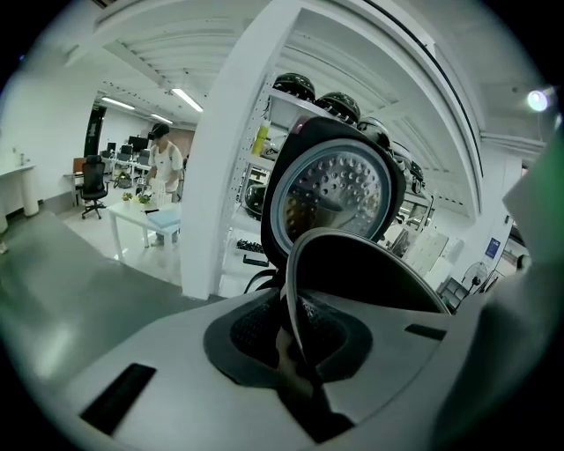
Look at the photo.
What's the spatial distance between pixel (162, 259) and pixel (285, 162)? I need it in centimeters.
193.1
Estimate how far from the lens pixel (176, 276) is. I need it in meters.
1.103
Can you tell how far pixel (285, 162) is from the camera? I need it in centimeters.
16.2
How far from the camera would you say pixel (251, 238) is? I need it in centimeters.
143.2
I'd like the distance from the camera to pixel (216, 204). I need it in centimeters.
67.0
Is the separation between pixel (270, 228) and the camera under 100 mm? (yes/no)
no
